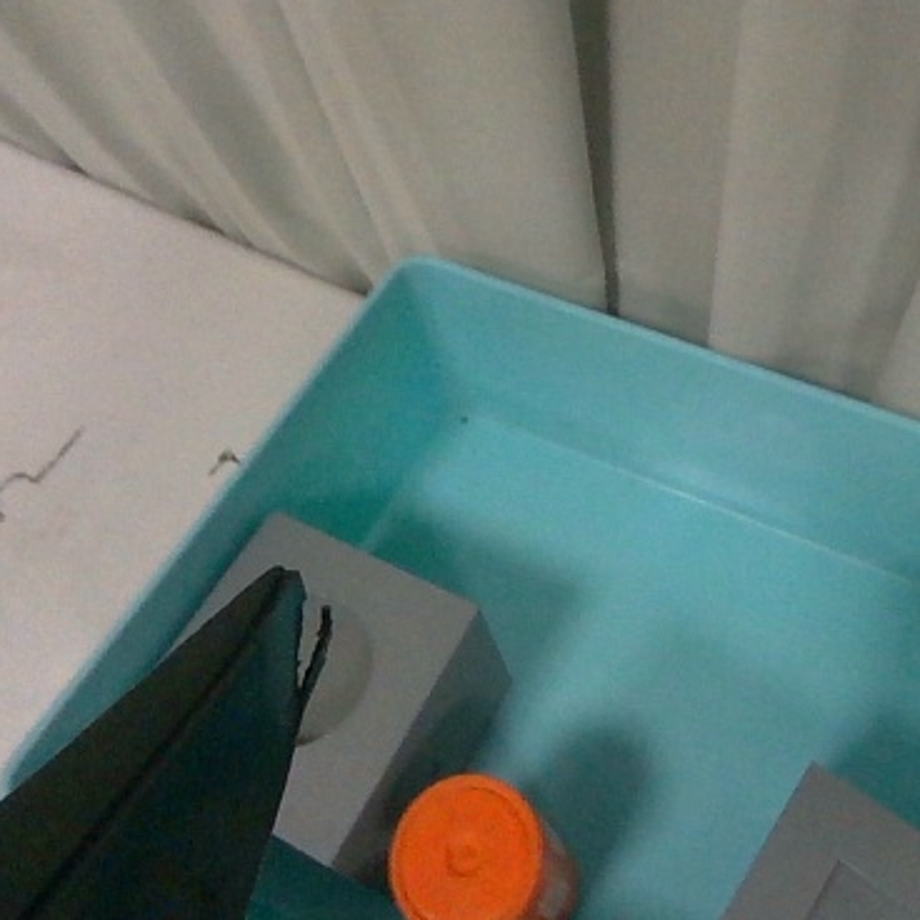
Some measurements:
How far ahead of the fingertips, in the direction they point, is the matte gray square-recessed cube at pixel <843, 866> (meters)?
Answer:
Estimated 0.097 m.
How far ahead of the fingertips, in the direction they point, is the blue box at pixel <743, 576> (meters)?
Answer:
Estimated 0.246 m.
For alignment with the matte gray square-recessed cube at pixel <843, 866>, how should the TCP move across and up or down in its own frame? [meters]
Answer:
The gripper should go 0.066 m right and 0.202 m down.
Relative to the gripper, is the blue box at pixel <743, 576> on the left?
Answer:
Nope
